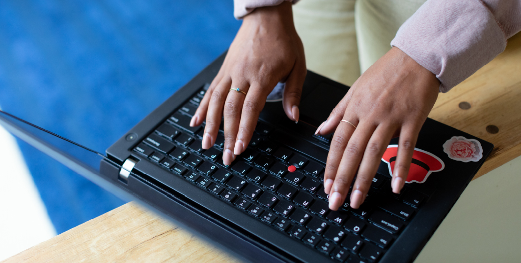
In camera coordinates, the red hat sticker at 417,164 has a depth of 39.1 centimeters.
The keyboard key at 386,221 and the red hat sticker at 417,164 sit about 6.7 centimeters from each other.
